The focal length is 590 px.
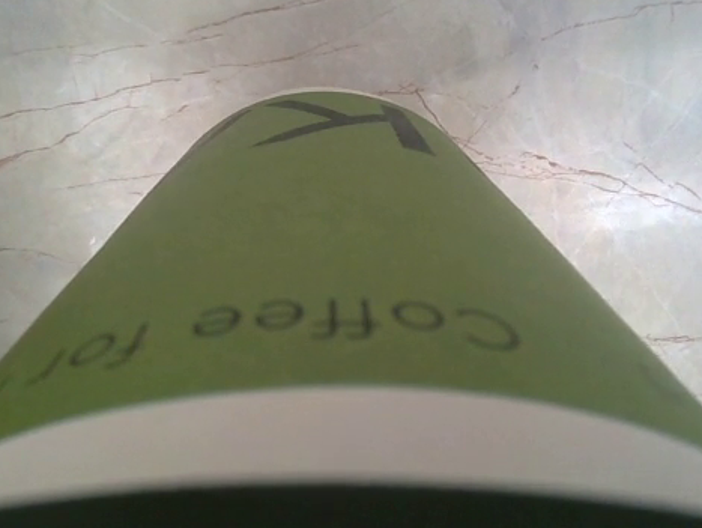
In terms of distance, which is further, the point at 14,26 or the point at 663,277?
the point at 663,277

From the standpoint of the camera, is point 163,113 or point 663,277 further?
point 663,277

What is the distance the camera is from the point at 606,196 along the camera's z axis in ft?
0.53

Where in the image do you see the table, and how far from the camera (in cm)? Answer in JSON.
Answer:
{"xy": [623, 92], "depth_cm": 14.7}

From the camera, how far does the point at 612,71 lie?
145 millimetres

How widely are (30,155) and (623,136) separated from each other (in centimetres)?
15.1

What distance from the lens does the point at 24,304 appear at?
6.64 inches

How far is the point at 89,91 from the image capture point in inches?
5.47

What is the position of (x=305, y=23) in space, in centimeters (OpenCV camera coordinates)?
(-1.0, -5.5, 13.5)

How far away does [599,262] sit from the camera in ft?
0.56

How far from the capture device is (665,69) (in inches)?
5.72

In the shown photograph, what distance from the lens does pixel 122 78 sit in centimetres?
13.8

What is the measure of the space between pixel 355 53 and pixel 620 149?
0.07 meters

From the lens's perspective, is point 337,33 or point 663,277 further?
point 663,277

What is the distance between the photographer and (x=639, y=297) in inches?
7.05

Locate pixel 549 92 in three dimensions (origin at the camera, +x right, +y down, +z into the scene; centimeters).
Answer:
(4.8, -4.2, 14.6)
